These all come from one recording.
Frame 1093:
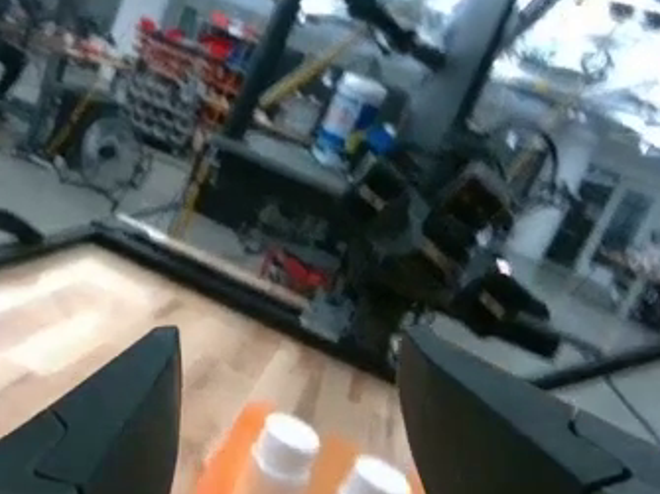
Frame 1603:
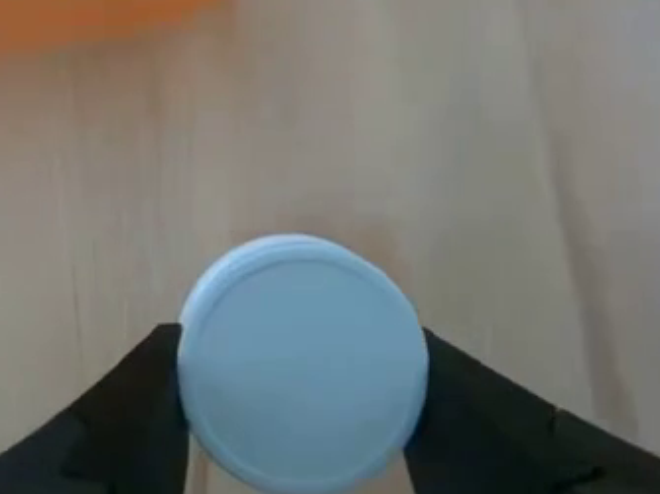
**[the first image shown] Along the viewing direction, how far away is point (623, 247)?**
4224 mm.

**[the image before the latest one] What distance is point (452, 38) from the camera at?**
1154 mm.

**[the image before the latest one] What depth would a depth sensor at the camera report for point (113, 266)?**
704 mm.

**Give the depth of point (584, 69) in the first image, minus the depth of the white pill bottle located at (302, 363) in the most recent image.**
4095 mm.

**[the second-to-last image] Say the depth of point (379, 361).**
724 mm.

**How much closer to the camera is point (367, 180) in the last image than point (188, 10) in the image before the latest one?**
3910 mm.

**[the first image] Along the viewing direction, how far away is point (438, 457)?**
92 mm.

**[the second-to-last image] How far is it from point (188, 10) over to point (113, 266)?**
3791 mm.

